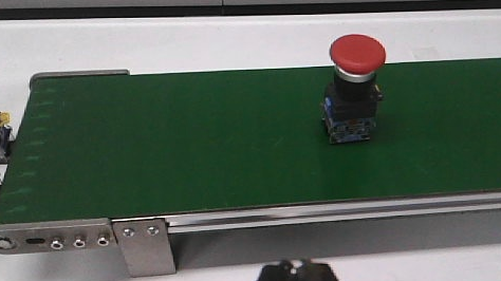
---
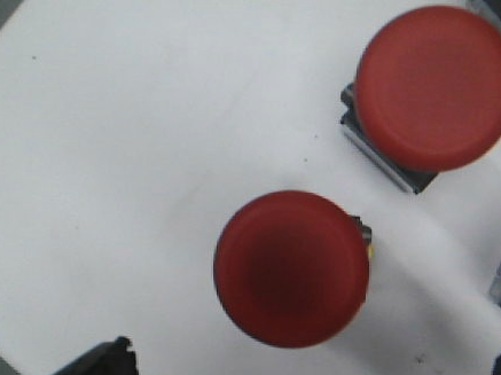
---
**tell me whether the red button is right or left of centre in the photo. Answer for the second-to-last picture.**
right

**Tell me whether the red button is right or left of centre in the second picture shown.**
right

